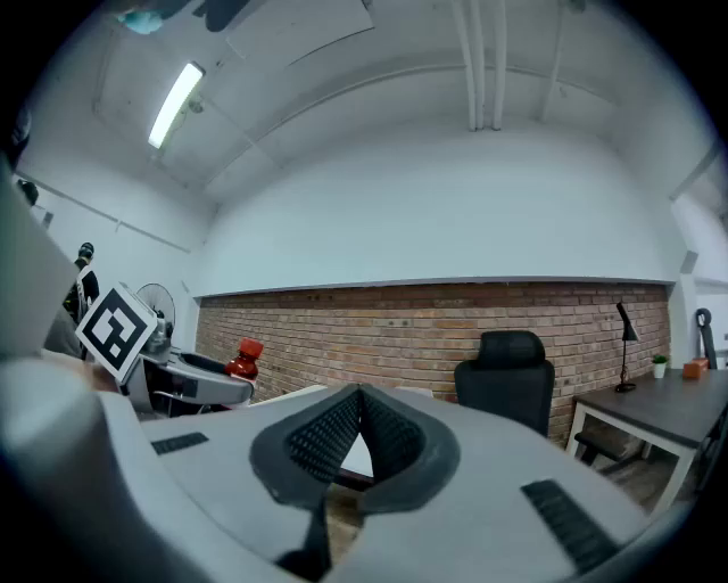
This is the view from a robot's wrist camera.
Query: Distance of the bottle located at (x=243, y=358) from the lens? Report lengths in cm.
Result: Its depth is about 18.7cm.
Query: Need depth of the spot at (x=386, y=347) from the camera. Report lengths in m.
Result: It's 0.960m away.
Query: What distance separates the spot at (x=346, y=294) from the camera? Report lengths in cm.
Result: Around 113.2cm.
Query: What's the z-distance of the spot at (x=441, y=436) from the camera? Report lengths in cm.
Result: Roughly 5.1cm from the viewpoint.
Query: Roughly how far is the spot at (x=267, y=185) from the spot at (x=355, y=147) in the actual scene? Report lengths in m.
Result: Around 1.089m, point to point.
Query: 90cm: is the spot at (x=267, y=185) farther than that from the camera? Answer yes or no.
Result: yes
